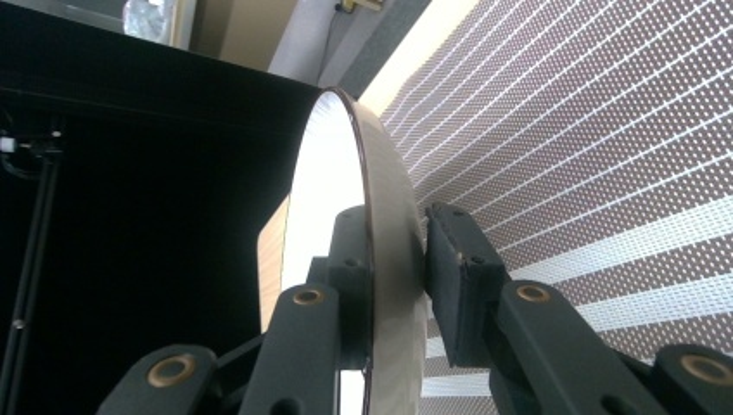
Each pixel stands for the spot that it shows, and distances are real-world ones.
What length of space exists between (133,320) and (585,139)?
4.133 ft

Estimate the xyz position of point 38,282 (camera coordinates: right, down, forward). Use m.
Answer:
(-0.882, 0.200, 1.007)

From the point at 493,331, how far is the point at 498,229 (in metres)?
0.130

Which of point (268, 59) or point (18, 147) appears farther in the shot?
point (268, 59)

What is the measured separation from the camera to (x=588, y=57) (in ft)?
0.528

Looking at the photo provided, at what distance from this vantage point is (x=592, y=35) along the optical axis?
6.32 inches

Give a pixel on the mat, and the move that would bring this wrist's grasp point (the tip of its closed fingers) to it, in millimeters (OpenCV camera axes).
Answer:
(607,173), offset (90, -22, 39)

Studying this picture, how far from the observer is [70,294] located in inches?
40.71

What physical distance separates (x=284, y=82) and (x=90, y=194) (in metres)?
0.700

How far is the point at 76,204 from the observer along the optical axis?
1121 mm

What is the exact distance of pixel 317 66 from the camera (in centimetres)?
188.2

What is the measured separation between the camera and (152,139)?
1276 millimetres

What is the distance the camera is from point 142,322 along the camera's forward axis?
110.1 cm

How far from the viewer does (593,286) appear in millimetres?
154

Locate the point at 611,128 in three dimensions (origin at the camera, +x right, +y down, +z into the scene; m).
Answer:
(0.100, -0.032, 0.151)

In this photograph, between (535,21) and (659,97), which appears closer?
(659,97)
